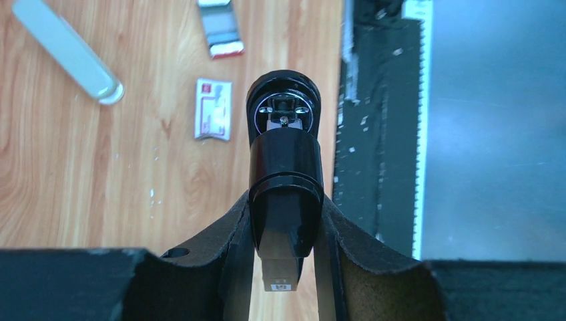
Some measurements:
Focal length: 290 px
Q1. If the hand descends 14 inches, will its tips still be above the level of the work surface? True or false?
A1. False.

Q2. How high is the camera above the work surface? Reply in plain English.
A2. The camera is at 13.6 inches.

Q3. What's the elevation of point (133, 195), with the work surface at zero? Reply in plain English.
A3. Its height is 0.0 inches.

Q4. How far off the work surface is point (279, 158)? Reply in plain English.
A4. It's 9.7 inches up.

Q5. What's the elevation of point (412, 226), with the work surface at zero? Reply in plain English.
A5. It's 0.0 inches up.

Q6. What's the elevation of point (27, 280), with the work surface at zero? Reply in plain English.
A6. Its height is 12.1 inches.

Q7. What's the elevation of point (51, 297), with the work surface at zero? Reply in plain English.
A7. It's 12.2 inches up.

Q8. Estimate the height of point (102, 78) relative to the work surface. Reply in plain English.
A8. Its height is 1.5 inches.

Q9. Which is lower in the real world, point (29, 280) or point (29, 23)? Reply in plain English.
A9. It's point (29, 23).

